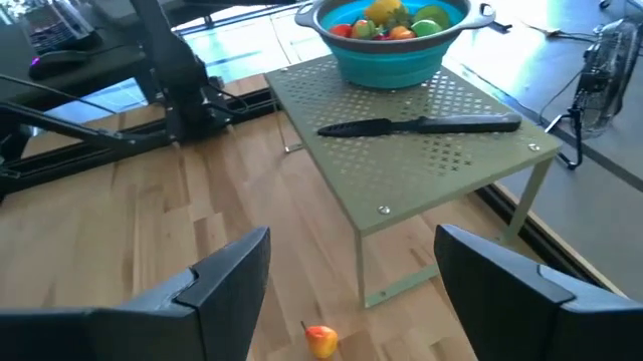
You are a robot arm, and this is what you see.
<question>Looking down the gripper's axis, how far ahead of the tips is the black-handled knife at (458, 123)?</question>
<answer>24.9 cm forward.</answer>
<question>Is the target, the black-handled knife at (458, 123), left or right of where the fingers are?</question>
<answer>Easy: right.</answer>
